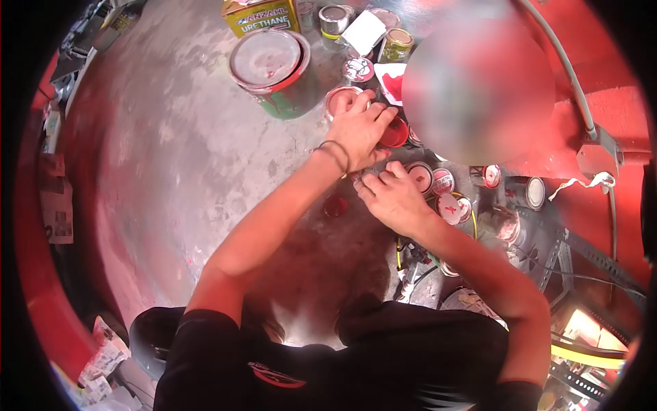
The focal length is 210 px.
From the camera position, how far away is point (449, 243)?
287 mm

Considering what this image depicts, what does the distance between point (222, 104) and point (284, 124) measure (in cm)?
23.2

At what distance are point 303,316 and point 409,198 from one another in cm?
50.7

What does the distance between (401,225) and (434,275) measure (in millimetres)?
373

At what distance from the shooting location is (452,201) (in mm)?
454

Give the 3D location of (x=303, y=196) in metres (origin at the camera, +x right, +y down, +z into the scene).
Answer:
(-0.052, -0.024, 0.297)

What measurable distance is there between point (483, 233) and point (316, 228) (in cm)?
53.6

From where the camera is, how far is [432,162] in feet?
1.771

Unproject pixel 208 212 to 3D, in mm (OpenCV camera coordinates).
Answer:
(-407, -3, 561)

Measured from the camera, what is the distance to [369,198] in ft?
1.162

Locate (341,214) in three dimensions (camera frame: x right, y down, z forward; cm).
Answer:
(0.3, 0.2, 55.6)

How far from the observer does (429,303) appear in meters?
0.614

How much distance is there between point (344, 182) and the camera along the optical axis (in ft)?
1.771

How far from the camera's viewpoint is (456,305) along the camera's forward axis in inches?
20.69

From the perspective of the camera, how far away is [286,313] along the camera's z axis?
60.9 cm

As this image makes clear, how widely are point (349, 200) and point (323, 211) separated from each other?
0.074m

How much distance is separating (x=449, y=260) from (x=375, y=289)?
0.341 meters

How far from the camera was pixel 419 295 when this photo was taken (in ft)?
2.002
